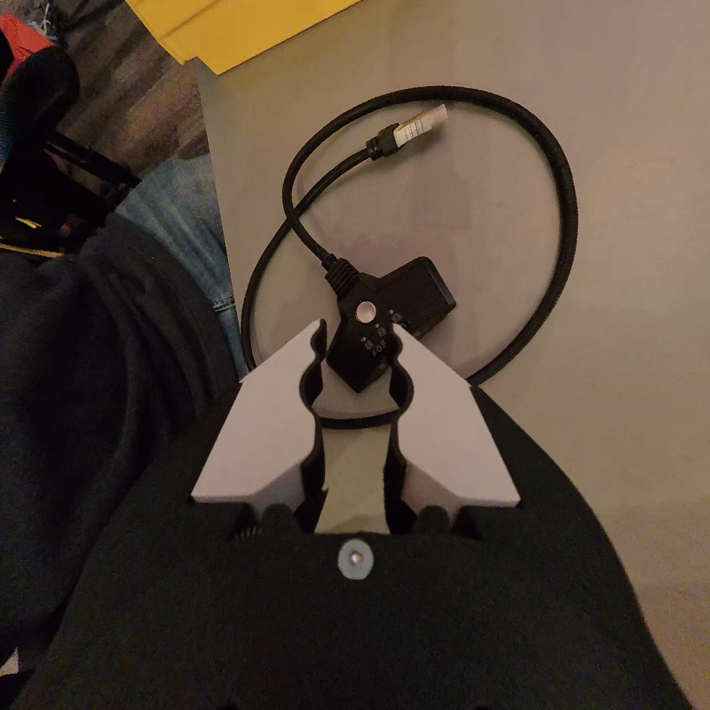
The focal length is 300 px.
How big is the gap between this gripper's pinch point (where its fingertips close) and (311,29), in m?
0.31

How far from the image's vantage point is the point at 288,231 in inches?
10.32

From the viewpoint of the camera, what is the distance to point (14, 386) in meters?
0.21

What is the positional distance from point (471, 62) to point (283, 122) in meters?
0.16

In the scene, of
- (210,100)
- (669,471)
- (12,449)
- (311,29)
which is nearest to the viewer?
(669,471)

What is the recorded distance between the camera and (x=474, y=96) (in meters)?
0.20

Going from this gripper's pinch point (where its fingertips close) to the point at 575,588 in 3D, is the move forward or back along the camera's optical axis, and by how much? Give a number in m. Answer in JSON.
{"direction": "back", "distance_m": 0.103}

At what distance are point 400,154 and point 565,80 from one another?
10.6 centimetres

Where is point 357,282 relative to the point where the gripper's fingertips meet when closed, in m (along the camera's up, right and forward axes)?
(0.034, 0.001, 0.049)

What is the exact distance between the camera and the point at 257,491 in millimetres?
63

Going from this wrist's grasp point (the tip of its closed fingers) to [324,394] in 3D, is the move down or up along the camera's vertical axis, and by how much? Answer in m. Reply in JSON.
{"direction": "down", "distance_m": 0.046}

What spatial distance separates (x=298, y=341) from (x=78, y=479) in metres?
0.24

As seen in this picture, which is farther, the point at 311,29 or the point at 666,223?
the point at 311,29

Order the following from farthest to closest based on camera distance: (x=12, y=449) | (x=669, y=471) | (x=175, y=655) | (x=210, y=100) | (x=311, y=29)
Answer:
1. (x=210, y=100)
2. (x=311, y=29)
3. (x=12, y=449)
4. (x=669, y=471)
5. (x=175, y=655)

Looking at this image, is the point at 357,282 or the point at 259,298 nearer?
the point at 357,282

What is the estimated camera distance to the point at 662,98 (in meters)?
0.16

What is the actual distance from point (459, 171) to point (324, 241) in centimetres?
11.2

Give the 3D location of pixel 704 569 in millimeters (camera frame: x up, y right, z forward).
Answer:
(-103, 168, 143)

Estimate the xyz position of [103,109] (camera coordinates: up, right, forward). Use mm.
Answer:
(1488, -1524, 1807)

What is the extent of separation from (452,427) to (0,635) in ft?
1.13

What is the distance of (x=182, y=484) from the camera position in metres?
0.07

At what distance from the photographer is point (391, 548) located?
51 millimetres

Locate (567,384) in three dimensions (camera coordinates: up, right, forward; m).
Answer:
(-0.017, 0.122, 0.172)

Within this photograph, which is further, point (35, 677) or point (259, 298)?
point (259, 298)

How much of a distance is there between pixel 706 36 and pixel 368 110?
194 mm

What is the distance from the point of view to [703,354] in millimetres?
149

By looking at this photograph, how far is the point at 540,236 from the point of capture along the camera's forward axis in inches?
7.24
